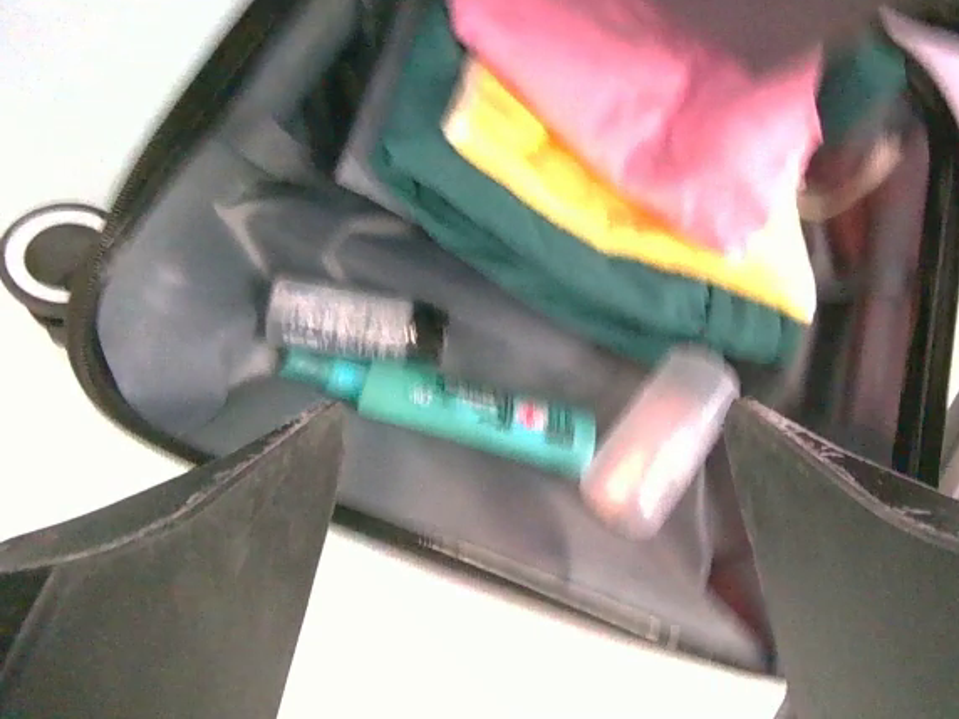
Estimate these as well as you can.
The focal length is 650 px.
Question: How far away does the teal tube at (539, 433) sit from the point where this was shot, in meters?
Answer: 0.362 meters.

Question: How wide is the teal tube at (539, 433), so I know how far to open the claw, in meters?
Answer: 0.033 meters.

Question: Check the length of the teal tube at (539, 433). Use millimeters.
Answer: 173 millimeters.

